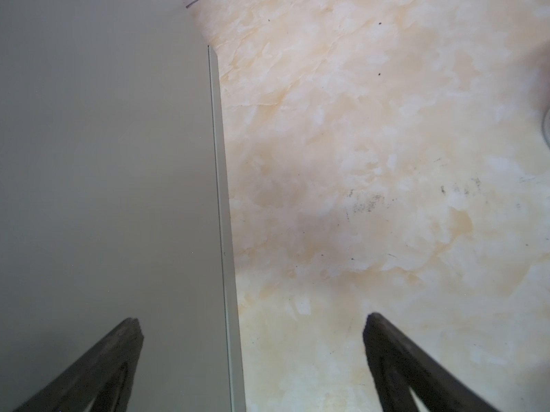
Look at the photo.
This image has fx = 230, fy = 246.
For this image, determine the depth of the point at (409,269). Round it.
19 centimeters
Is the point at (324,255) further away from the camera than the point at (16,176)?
yep
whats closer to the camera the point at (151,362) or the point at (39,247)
the point at (39,247)
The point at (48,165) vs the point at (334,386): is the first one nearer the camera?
yep
